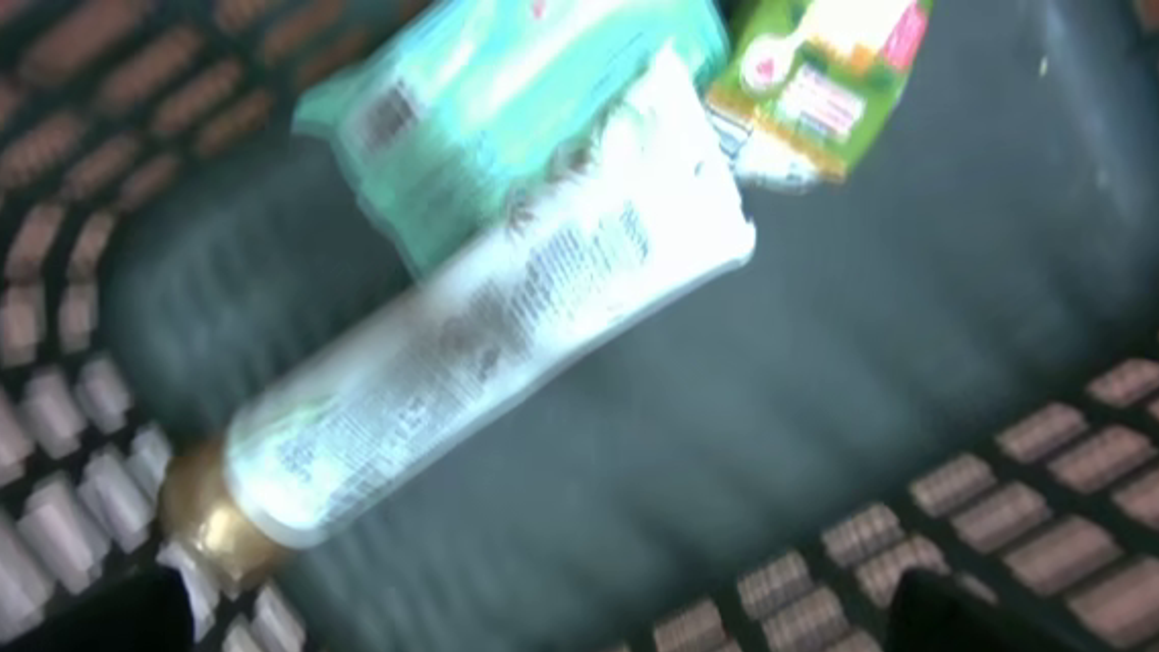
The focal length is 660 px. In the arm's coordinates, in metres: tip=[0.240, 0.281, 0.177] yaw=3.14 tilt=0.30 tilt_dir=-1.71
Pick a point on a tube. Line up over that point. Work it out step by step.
Tube: at (465, 347)
Where the gripper would land: (508, 406)
Gap right in the picture: about -0.014 m
Gap up in the picture: about 0.022 m
Picture right, in the arm's axes = (cos(yaw), sin(yaw)) = (cos(3.14), sin(3.14)) = (-1.000, 0.002)
Picture up, in the arm's axes = (-sin(yaw), cos(yaw)) = (-0.002, -1.000)
Move = gap right * picture right + gap up * picture up = -0.014 * (-1.000, 0.002) + 0.022 * (-0.002, -1.000) = (0.014, -0.022) m
Target = tip + move = (0.240, 0.281) + (0.014, -0.022) = (0.254, 0.259) m
Length of the move = sqrt(0.014^2 + (-0.022)^2) = 0.026 m
Lined up already (within 0.02 m)? 0.026 >= 0.02, so no
